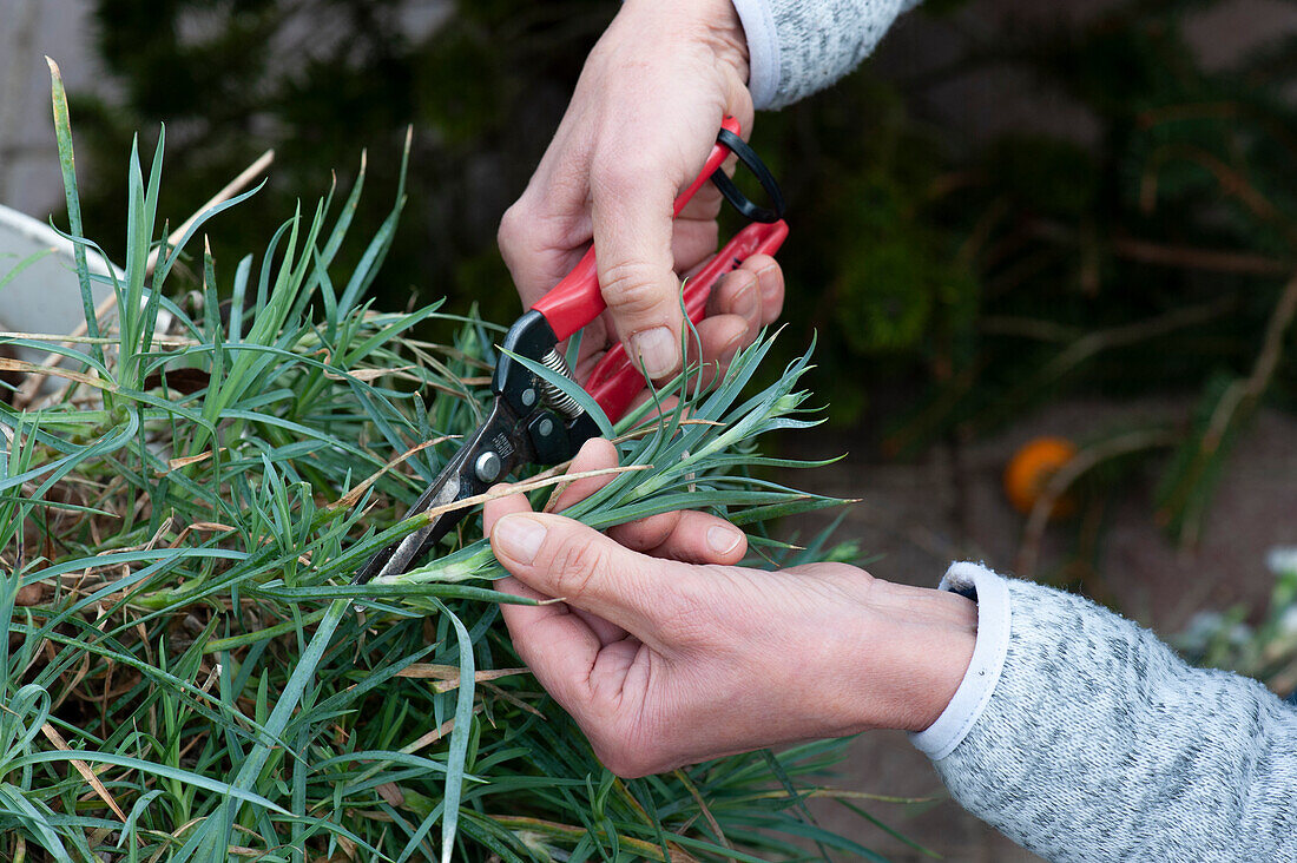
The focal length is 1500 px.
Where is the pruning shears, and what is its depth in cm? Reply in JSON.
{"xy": [612, 382], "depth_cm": 53.9}
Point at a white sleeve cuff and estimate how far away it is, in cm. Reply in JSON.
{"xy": [981, 659], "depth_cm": 45.9}
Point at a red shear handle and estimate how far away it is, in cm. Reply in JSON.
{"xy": [584, 278], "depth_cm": 52.9}
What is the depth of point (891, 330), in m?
0.80
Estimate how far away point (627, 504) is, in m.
0.45
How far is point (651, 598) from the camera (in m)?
0.44
